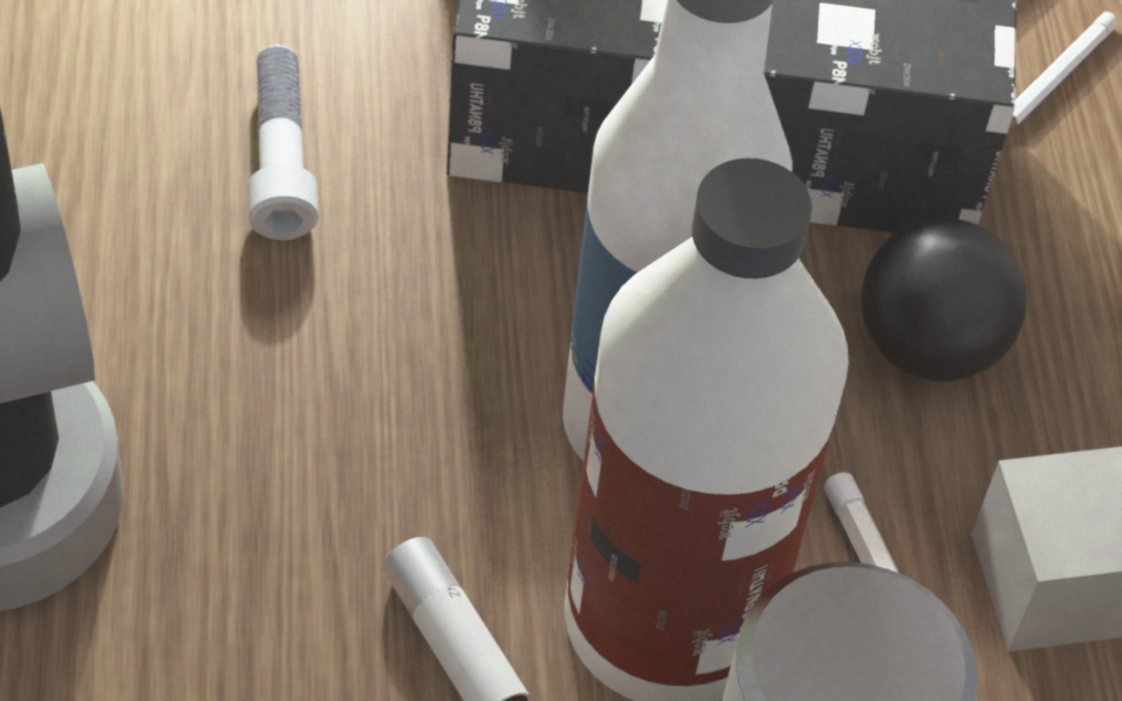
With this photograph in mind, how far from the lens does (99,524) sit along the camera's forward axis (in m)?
0.814

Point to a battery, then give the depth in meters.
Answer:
(450, 624), 0.803 meters

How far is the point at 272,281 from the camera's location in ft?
2.951

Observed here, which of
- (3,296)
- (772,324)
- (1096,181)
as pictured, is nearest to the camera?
(772,324)

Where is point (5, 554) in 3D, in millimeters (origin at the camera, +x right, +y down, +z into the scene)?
(-172, 63, 790)

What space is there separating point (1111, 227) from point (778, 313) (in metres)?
0.304

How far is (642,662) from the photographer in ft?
2.595

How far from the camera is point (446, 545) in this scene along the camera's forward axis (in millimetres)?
841

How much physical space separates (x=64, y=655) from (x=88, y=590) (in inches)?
0.97

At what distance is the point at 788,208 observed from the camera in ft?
2.157

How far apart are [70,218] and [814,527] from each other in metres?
0.287

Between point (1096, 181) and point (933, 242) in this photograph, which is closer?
point (933, 242)

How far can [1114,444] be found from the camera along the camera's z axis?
34.74 inches

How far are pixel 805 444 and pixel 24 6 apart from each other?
1.347 ft

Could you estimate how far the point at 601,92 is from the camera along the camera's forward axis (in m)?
0.886

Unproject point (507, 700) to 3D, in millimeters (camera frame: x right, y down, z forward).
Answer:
(-16, 109, 791)

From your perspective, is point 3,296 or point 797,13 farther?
point 797,13

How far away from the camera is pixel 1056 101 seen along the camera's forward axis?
3.196 feet

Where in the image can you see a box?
(834, 74)
